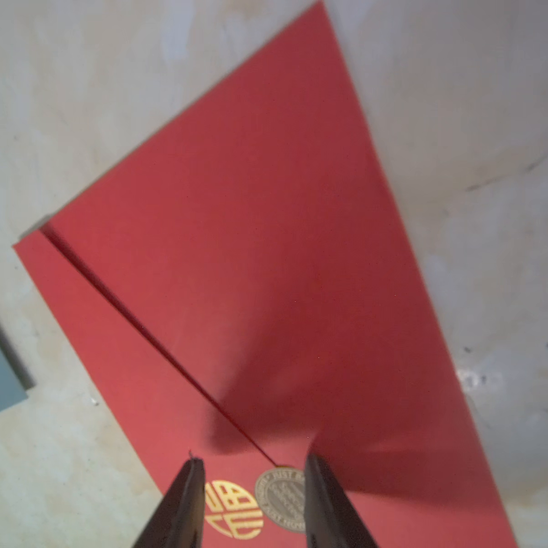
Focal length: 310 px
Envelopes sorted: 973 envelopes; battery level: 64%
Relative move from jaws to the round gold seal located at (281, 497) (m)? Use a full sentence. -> The fingertips will meet the round gold seal located at (281, 497) after a gripper-frame move of 0.008 m to the right, 0.014 m down and 0.000 m back.
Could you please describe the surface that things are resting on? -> A pale, mottled beige surface
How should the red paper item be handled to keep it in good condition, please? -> Gently, without creasing it
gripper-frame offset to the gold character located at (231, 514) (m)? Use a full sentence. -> My fingers reach the gold character located at (231, 514) once I move 0.009 m to the left, 0.028 m down and 0.003 m forward.
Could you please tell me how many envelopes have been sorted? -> 973 envelopes have been sorted.
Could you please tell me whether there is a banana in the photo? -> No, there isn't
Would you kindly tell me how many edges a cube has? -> Twelve edges
